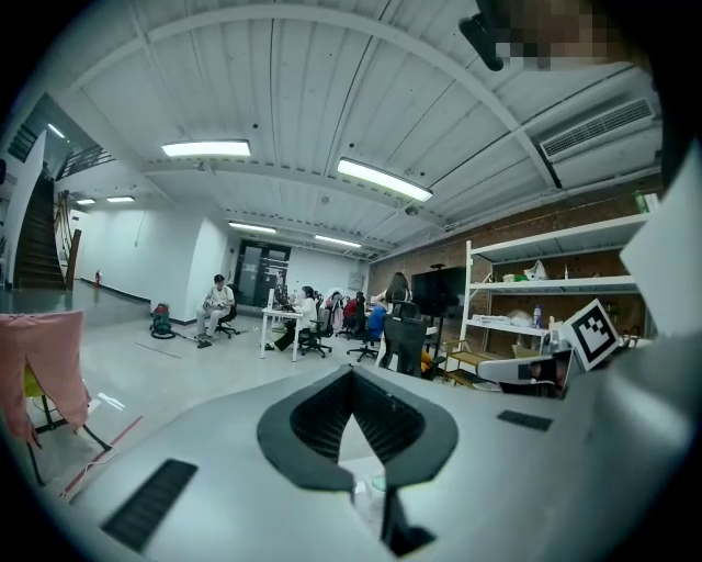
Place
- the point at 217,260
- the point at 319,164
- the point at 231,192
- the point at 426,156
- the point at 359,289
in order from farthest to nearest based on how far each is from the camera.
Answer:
the point at 359,289 → the point at 217,260 → the point at 231,192 → the point at 319,164 → the point at 426,156

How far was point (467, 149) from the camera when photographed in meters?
1.29

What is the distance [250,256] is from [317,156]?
4.25 m

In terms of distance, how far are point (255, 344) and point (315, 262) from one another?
3.13 m

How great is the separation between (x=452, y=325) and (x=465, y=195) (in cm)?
212.2

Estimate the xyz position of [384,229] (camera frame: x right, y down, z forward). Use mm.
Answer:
(917, -1377, 3942)

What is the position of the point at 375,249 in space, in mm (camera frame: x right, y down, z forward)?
(884, -1119, 5083)

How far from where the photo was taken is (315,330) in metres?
2.68

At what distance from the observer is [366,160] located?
1855 mm

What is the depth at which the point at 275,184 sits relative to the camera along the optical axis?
2551 mm

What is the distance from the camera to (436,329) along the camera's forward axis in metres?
2.37

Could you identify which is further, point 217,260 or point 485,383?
point 217,260

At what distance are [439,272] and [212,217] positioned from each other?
4880 mm

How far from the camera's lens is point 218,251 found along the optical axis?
12.379 feet

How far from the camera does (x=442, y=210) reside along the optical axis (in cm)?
264.0

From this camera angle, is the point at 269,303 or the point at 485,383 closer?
the point at 485,383

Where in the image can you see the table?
(362, 498)

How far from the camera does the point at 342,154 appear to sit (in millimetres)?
1788
